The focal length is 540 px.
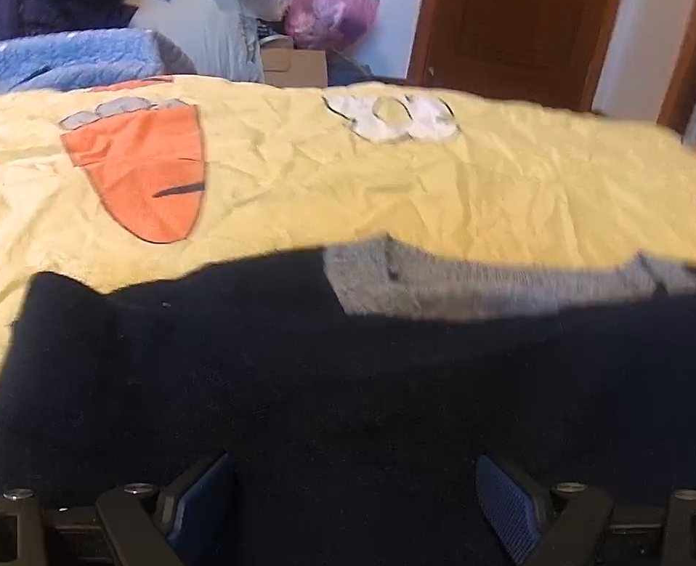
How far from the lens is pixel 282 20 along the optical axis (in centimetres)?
161.0

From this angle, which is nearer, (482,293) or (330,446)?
(330,446)

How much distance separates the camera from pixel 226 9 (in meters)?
1.372

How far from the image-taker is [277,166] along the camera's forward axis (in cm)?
29.8

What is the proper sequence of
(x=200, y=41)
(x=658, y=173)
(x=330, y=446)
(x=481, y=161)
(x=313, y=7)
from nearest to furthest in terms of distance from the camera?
(x=330, y=446), (x=481, y=161), (x=658, y=173), (x=200, y=41), (x=313, y=7)

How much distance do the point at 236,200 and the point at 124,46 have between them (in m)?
0.384

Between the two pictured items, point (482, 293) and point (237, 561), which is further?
point (482, 293)

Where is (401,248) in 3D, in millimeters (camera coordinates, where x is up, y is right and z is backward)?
(17, 25, -256)

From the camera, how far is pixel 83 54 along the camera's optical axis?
514 millimetres

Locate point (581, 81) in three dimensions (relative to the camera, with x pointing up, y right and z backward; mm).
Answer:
(931, 1046, -2191)

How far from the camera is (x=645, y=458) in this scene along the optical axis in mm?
159

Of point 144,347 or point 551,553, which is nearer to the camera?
point 551,553

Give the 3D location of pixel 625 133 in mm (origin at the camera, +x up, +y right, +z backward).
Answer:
(151, 268, -468)

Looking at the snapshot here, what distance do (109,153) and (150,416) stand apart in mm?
201

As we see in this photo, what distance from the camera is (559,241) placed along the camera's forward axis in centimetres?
28.5

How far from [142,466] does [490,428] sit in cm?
10.5

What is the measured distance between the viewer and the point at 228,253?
238 millimetres

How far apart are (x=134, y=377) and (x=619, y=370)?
17.4cm

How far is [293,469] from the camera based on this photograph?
0.473ft

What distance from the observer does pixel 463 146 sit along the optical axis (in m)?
0.353

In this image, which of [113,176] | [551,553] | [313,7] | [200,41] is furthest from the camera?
[313,7]

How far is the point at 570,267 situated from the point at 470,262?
5.9 cm

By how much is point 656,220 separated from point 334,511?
30.5 centimetres
